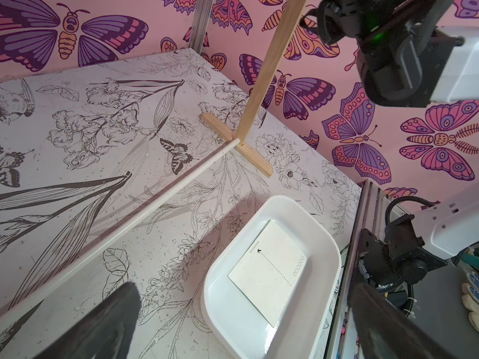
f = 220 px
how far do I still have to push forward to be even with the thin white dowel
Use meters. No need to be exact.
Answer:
roughly 0.10 meters
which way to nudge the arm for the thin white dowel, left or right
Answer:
left
